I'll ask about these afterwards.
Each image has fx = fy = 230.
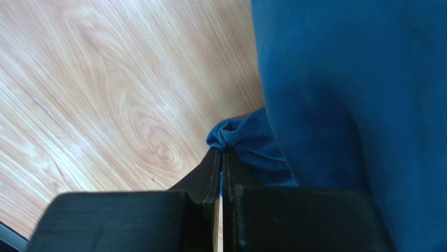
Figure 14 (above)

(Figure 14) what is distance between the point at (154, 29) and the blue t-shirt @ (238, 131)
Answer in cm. Straight line: 7.3 cm.
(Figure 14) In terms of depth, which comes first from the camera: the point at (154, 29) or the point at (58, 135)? The point at (154, 29), it seems.
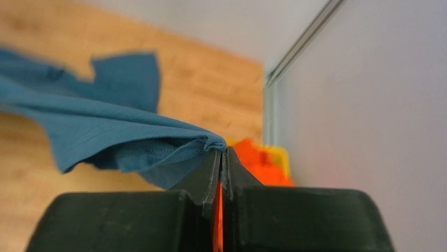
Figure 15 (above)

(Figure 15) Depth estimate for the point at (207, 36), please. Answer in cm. Close to 70.9 cm.
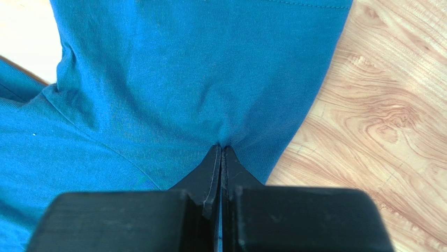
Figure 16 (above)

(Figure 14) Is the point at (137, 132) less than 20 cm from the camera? Yep
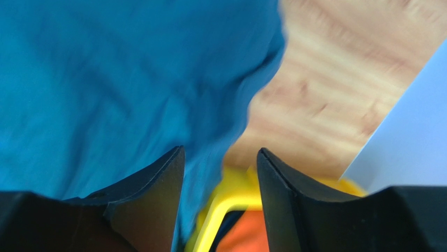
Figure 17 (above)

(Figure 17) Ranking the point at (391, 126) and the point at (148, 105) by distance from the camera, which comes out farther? That would be the point at (391, 126).
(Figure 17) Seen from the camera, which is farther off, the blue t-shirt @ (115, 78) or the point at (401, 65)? The point at (401, 65) is the farther one.
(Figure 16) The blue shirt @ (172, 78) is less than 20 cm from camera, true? Yep
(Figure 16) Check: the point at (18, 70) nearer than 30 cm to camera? Yep
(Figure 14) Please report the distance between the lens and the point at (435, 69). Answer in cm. About 11.6 cm.
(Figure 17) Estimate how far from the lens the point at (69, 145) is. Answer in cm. 19.9 cm from the camera.
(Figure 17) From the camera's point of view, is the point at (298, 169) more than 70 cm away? Nope
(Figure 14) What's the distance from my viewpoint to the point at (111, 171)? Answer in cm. It's roughly 16.3 cm from the lens.
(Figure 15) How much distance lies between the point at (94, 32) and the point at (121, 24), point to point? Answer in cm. It's about 8.5 cm.
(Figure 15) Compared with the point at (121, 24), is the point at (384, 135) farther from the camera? Nope
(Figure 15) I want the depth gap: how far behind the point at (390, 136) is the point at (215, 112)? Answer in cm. It's 28.0 cm farther away.
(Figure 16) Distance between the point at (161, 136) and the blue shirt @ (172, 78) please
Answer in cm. approx 3.9 cm
